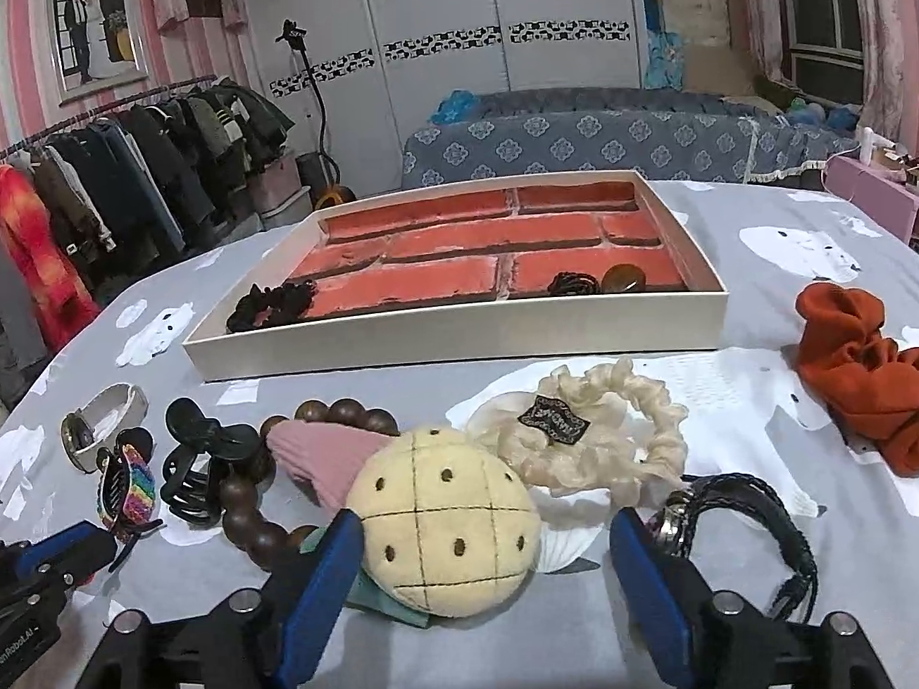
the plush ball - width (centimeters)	5.9
